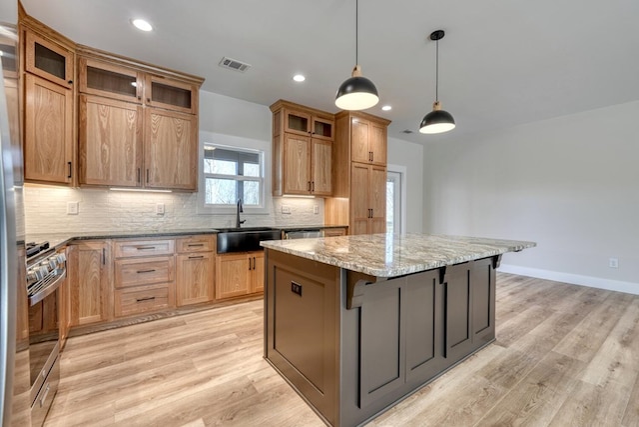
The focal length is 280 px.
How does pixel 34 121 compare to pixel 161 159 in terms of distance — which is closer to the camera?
pixel 34 121

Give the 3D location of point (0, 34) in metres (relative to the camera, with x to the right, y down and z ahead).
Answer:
(-0.66, -0.37, 0.58)

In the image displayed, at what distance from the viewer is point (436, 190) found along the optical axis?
20.5 ft

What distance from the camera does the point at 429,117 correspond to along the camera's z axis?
2514 mm

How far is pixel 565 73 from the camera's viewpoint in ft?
10.2

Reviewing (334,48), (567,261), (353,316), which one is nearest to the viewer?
(353,316)

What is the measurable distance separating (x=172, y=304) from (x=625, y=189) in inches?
236

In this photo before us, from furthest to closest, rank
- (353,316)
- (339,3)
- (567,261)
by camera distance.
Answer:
(567,261), (339,3), (353,316)

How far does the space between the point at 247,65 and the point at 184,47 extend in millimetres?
613

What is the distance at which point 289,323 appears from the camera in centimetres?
191

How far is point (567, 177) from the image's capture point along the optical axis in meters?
4.39

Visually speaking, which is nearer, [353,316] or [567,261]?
[353,316]

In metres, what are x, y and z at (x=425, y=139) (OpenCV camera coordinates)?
(2.25, -1.57, 5.97)

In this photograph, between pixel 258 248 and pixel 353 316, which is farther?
pixel 258 248

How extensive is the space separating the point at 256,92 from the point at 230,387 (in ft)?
10.9

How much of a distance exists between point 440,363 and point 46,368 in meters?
2.33

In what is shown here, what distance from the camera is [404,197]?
20.2ft

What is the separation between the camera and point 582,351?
90.7 inches

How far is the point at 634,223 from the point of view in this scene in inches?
151

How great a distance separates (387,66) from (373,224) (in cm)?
248

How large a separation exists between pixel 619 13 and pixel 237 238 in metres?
3.94

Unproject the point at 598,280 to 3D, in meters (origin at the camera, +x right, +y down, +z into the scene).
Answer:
(4.09, 0.98, 4.12)

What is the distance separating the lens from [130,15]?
2.27 metres
